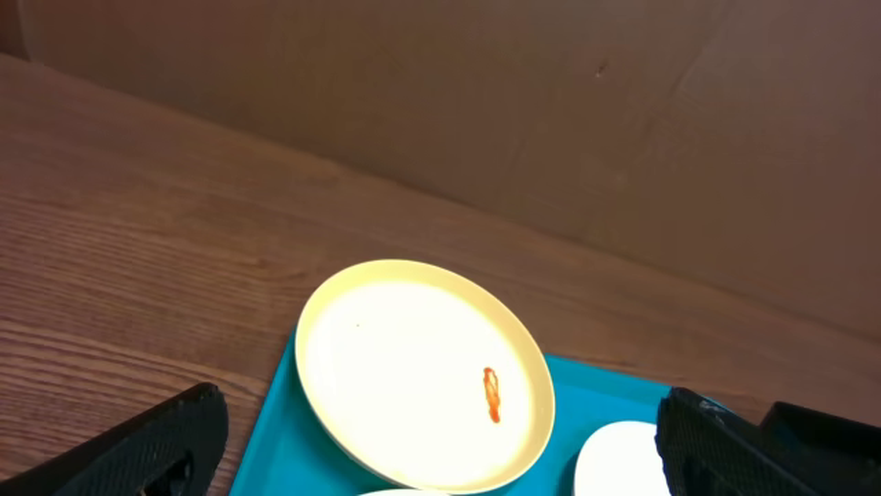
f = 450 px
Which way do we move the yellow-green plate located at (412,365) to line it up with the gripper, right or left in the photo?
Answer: right
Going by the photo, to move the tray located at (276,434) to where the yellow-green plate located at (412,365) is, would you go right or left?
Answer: right
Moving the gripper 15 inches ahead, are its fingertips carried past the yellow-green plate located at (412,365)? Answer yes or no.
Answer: yes
